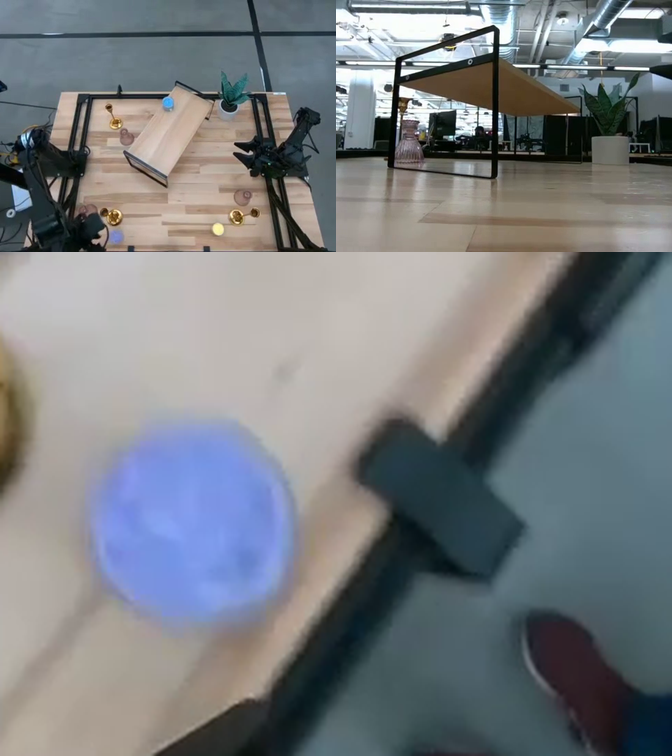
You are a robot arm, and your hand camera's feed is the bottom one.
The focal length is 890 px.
<question>Grasp planning: width of the round violet holder at column 193, row 524? Roughly is fine. Tell me briefly.</question>
<answer>Roughly 50 millimeters.</answer>
<question>Depth of the round violet holder at column 193, row 524 from the viewer? Roughly is fine. Tell me briefly.</question>
<answer>Looks like 221 millimeters.</answer>
